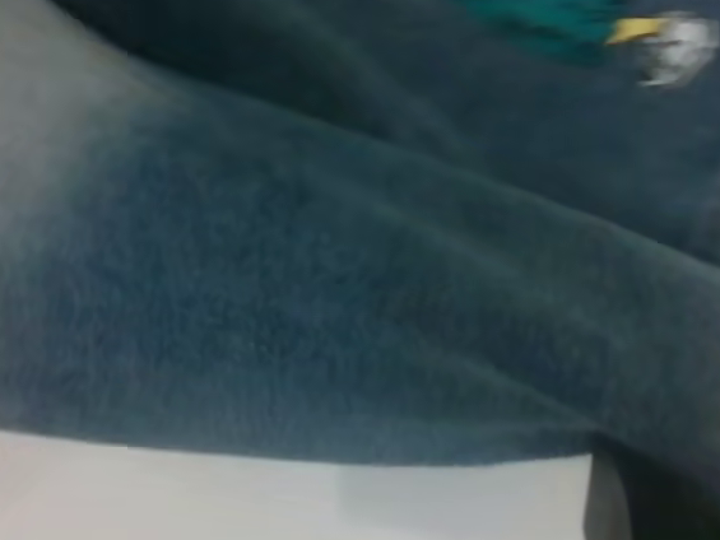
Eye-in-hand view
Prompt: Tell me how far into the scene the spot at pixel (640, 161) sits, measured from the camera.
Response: Depth: 0.248 m.

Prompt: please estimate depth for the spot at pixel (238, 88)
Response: About 0.249 m from the camera.

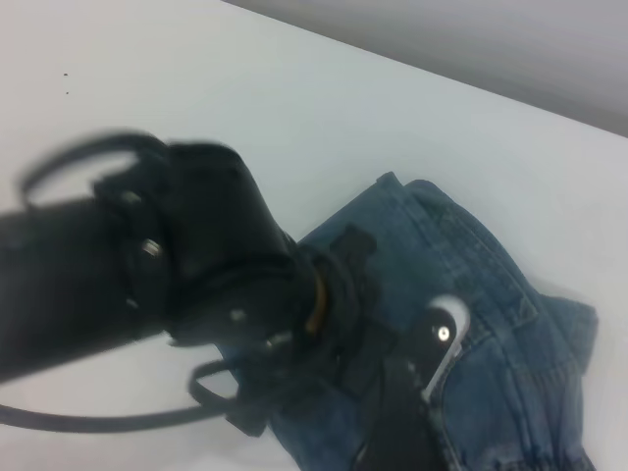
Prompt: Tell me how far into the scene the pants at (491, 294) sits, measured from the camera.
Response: Depth: 0.454 m.

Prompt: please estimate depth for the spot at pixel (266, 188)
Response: About 0.553 m from the camera.

